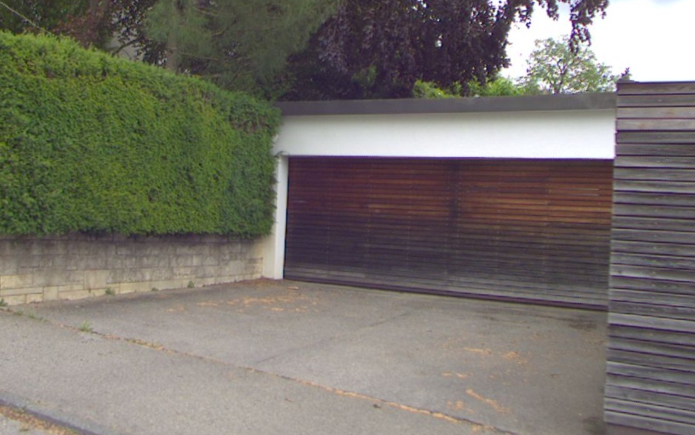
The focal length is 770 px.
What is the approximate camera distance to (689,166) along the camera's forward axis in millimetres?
4945

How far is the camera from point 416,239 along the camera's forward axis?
11625 millimetres

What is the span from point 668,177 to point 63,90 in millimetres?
5442

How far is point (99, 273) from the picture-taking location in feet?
28.5

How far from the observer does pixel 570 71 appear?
232ft

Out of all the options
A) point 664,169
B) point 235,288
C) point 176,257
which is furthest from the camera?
point 235,288

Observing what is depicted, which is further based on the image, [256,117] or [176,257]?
[256,117]

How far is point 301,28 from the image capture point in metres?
11.4

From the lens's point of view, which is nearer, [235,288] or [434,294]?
[235,288]

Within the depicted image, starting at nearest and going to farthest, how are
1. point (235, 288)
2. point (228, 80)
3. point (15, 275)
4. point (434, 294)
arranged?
point (15, 275)
point (235, 288)
point (434, 294)
point (228, 80)

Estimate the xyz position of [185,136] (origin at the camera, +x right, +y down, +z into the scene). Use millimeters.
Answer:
(-2003, -957, 9337)

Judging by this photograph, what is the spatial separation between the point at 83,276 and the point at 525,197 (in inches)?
237

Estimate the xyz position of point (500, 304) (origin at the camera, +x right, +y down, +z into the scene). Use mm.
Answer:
(2080, 1148, 11033)

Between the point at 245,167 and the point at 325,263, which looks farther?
the point at 325,263

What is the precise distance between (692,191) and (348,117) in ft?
23.9

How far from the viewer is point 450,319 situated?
31.1 ft

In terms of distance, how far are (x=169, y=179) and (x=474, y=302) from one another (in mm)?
4607

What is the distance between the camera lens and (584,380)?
268 inches

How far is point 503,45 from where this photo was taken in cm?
1433

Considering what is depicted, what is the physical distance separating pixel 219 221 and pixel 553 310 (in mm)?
4585

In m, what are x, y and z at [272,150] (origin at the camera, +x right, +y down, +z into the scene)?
(-1.19, -1.01, 12.04)

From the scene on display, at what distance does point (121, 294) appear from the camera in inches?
356

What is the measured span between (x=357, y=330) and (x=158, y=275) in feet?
9.62
